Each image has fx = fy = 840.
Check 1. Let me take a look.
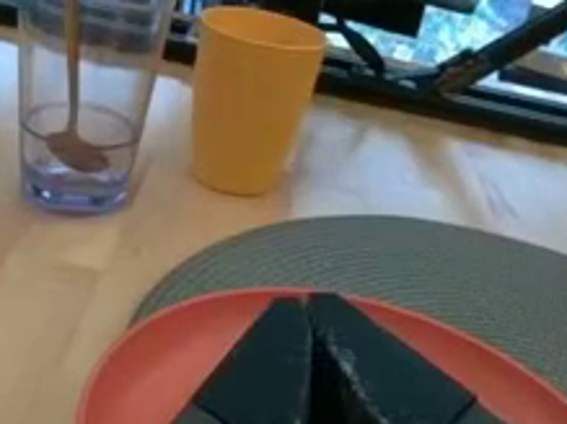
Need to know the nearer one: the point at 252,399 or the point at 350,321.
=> The point at 252,399
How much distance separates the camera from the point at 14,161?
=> 49.7 cm
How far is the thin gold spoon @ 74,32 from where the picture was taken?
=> 40.4 cm
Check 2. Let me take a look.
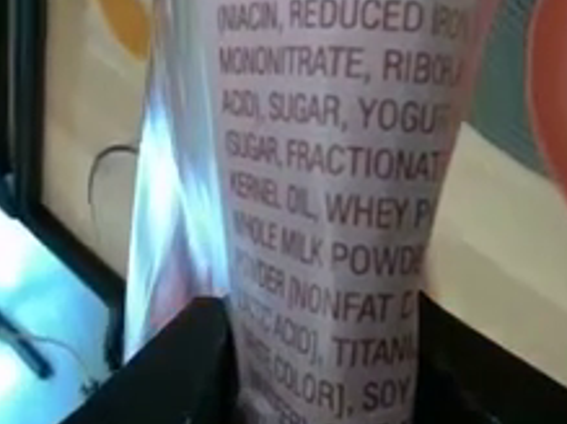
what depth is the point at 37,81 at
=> 71.0 cm
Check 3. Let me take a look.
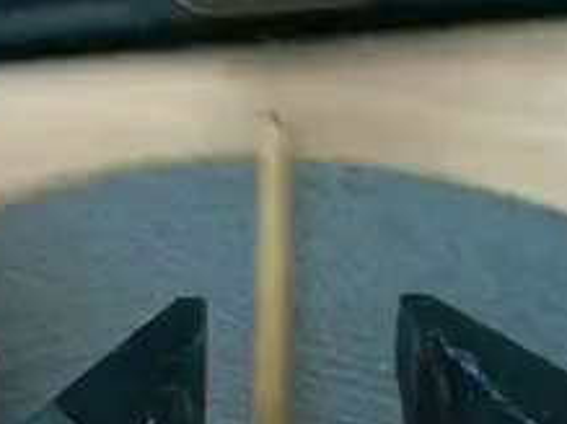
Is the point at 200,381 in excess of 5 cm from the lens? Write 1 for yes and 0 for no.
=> 1
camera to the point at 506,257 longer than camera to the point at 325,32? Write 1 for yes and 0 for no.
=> 0
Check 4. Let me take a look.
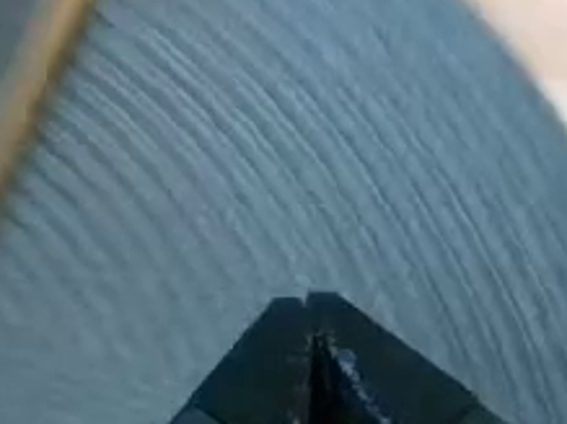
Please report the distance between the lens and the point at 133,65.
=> 15.7 cm
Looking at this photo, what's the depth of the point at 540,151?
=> 14.3 cm
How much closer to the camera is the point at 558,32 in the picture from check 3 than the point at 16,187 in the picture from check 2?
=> 59.8 cm
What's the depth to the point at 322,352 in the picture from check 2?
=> 8.0 cm
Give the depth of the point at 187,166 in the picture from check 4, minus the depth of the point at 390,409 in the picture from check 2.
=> 7.1 cm
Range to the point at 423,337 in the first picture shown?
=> 38.7 cm
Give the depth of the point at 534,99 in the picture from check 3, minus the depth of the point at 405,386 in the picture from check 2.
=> 9.3 cm
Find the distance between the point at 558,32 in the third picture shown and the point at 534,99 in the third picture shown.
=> 1.6 cm
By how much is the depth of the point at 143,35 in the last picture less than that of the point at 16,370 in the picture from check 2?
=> 278.4 cm
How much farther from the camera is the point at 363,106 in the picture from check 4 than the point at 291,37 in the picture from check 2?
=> 7.1 cm
